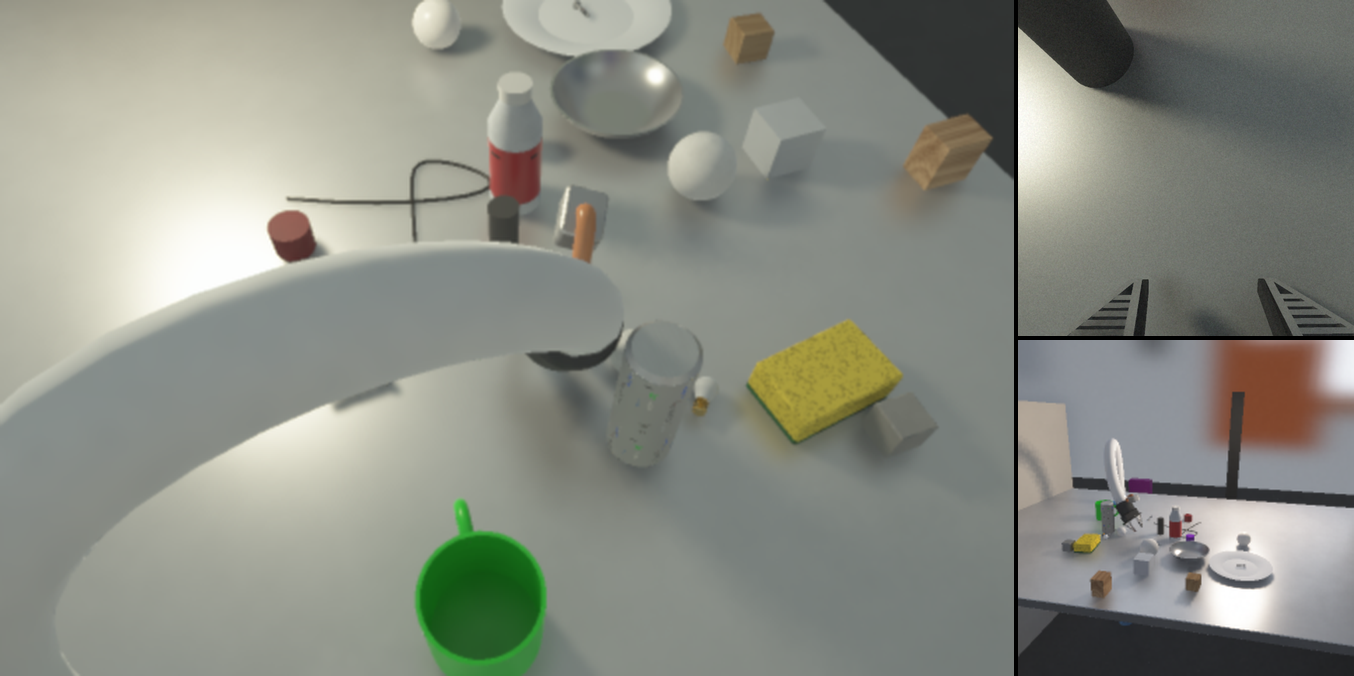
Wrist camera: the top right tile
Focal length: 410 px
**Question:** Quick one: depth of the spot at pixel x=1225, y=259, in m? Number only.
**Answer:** 0.139

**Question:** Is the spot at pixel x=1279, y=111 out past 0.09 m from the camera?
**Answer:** yes

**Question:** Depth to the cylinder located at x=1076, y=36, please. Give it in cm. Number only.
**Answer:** 13.2

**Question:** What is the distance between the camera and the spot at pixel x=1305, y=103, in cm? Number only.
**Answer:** 14.5

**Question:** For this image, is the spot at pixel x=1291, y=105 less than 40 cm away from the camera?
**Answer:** yes

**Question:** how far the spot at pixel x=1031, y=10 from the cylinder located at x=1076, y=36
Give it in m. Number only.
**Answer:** 0.018

